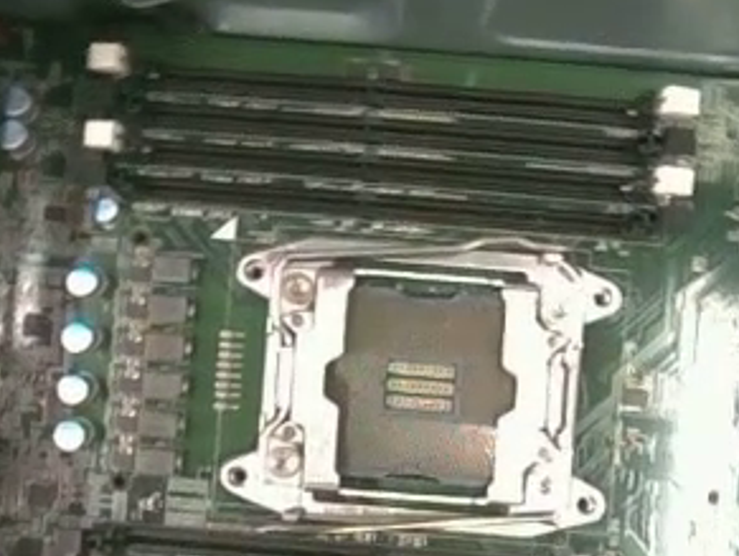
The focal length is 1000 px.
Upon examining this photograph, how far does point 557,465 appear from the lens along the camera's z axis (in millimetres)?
264

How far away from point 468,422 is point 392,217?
0.194 ft

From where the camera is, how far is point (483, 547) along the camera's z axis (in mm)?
262

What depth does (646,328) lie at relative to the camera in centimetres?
27.1

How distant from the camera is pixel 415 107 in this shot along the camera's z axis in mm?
278

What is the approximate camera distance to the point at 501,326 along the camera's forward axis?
269 mm

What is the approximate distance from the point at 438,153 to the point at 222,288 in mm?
69

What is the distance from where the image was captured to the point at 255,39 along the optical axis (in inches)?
11.10

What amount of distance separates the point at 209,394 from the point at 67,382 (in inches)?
1.48

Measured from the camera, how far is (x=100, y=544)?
0.26m

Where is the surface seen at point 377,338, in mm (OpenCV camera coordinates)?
(2, 17, 269)

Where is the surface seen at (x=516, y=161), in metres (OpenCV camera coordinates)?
(0.040, -0.031, 0.277)

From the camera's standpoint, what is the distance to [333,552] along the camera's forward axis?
0.26 meters

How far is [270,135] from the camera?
27.9 cm

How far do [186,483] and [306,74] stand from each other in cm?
11.5

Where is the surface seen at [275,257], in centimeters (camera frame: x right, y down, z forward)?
(-2.5, -0.5, 27.3)

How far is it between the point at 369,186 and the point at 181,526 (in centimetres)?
10.5

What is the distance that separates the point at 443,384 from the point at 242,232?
0.07m
